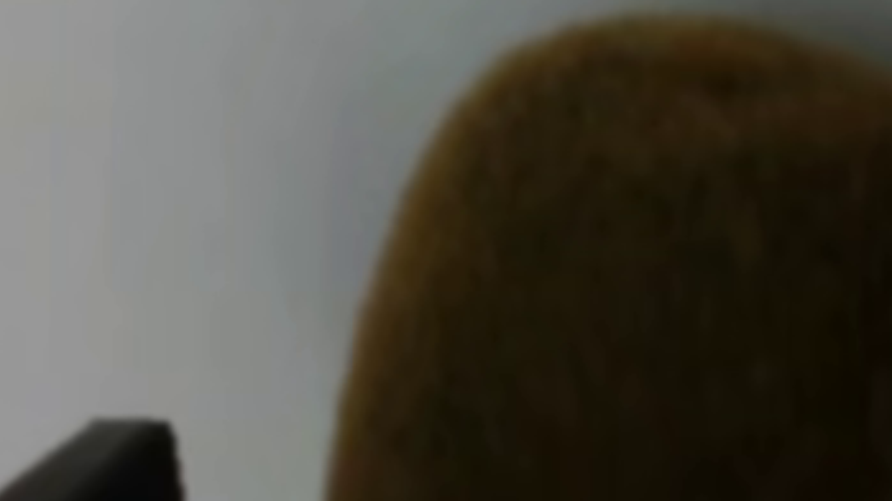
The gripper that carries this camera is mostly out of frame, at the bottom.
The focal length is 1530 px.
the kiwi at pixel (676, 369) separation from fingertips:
1 cm
